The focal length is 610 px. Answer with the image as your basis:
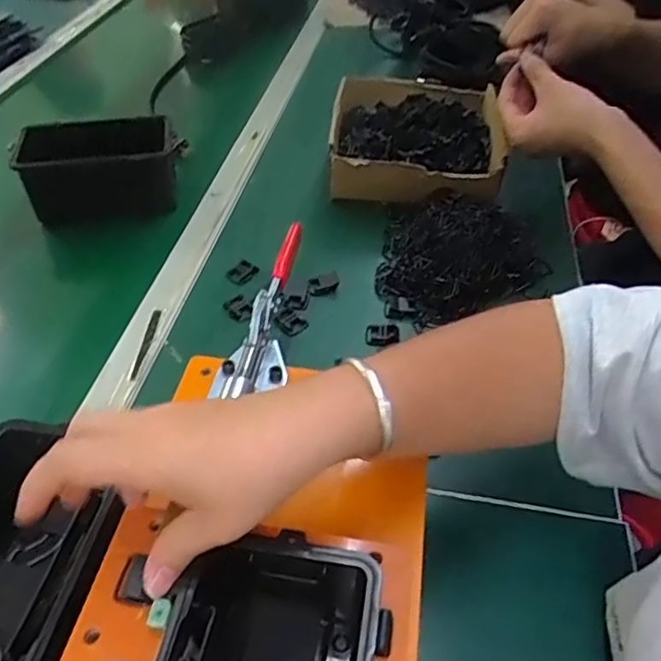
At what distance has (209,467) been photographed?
0.900ft

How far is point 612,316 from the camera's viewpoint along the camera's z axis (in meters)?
0.36

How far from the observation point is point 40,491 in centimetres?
28.6

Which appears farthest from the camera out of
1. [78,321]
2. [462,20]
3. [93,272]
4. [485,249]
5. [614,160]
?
[78,321]

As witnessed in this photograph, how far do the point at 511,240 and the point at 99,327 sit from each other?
4.255 ft

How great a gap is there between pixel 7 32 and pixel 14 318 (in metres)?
0.84

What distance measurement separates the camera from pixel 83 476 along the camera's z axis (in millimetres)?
277

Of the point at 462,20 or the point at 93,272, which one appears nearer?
the point at 93,272

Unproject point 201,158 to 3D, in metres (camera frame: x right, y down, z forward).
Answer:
(-0.292, -0.391, 1.387)

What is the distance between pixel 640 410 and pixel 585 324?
0.199 feet

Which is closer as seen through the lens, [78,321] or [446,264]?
[446,264]

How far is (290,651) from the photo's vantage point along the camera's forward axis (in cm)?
34.7

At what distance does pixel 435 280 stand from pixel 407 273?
0.03 meters

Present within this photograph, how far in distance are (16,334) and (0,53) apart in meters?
0.90

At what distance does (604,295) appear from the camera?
379 mm

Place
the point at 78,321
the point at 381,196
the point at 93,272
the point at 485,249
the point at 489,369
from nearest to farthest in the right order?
the point at 489,369
the point at 485,249
the point at 381,196
the point at 93,272
the point at 78,321

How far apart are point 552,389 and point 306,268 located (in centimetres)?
36.4

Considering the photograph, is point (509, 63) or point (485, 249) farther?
point (509, 63)

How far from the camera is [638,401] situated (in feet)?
1.11

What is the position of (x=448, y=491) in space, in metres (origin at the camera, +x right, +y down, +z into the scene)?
(0.091, 0.123, 0.467)

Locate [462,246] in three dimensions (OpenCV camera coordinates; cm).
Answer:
(13.3, -8.5, 61.6)

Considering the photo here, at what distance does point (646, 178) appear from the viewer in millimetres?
554

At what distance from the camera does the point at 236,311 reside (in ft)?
1.94
